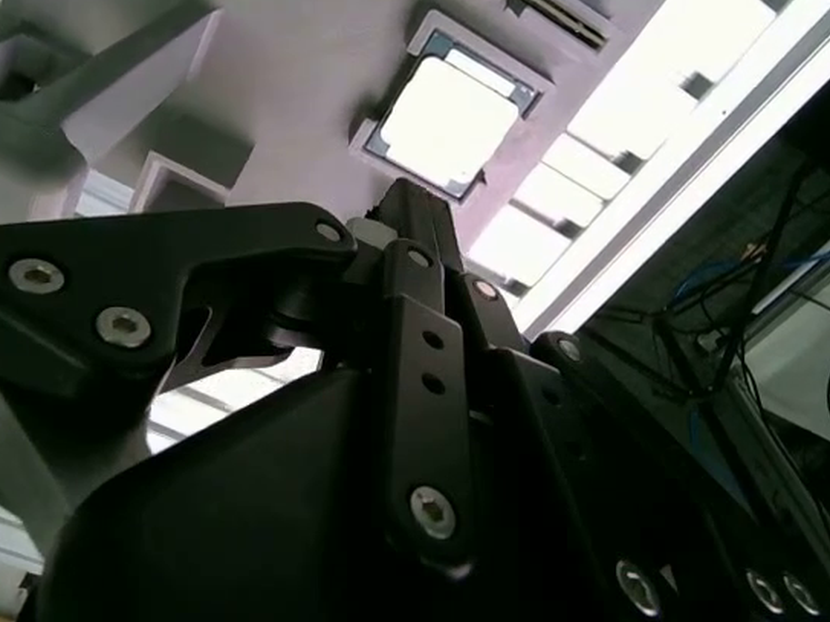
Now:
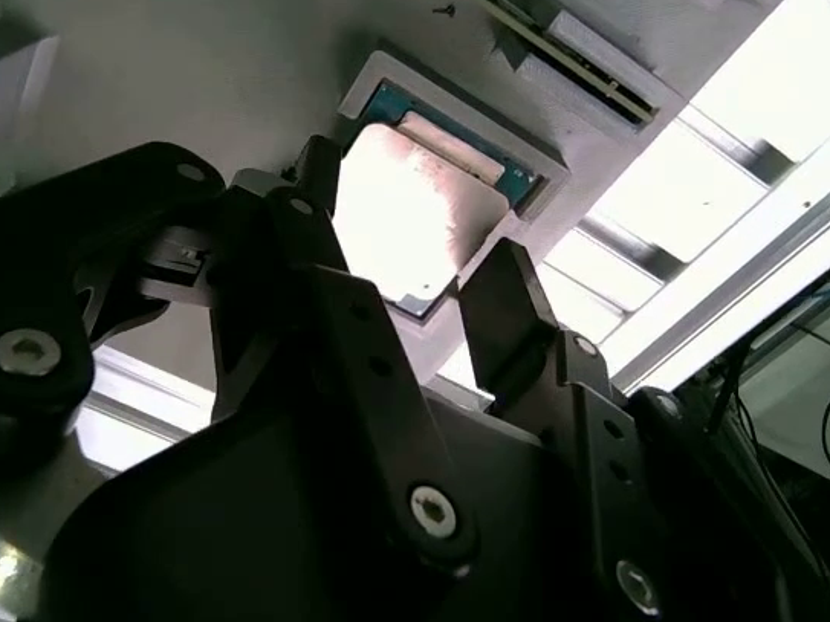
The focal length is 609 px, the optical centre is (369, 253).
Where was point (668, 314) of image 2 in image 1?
[634, 202]
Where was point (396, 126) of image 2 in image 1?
[443, 59]
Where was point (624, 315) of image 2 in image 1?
[603, 203]
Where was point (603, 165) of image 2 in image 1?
[580, 86]
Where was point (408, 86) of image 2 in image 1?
[451, 32]
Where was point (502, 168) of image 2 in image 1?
[513, 86]
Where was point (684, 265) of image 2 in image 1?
[643, 161]
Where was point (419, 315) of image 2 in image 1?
[458, 197]
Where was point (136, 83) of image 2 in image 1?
[271, 38]
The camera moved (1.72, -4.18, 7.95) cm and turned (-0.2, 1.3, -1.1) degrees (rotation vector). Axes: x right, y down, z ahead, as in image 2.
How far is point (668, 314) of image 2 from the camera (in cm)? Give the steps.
In image 1: (634, 202)
Lens distortion: small
Corrected for the turn = (634, 202) rotated by (0.2, -1.3, 1.1) degrees = (619, 205)
Disparity in y = 205 − 314 = -109 px
Pixels from centre = 205 − 253 = -48 px
Depth = (focal length × move down − pixels from centre × move ahead) / disparity = (609 × (-4.18) − (-48) × 7.95) / (-109) = (-2545.62 − (-381.6)) / (-109) = -2164.02 / (-109) = 19.9 cm
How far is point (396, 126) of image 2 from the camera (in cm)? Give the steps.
In image 1: (443, 59)
Lens distortion: small
Corrected for the turn = (443, 59) rotated by (0.2, -1.3, 1.1) degrees = (433, 58)
Disparity in y = 58 − 126 = -68 px
Pixels from centre = 58 − 253 = -195 px
Depth = (focal length × move down − pixels from centre × move ahead) / disparity = (609 × (-4.18) − (-195) × 7.95) / (-68) = (-2545.62 − (-1550.25)) / (-68) = -995.37 / (-68) = 14.6 cm
